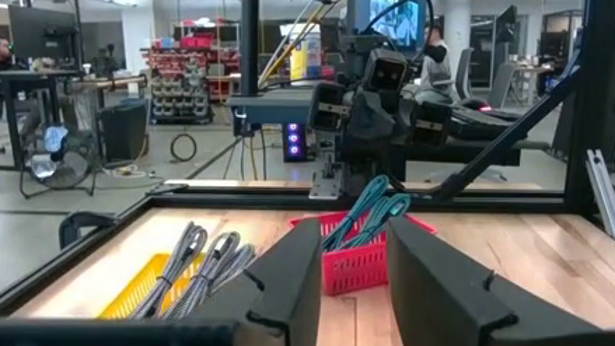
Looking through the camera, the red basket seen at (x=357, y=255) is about 53.5 centimeters away.
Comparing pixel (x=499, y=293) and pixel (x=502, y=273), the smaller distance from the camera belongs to pixel (x=499, y=293).
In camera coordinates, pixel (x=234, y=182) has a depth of 99.8 centimeters.
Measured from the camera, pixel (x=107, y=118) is 435.5 centimeters away.
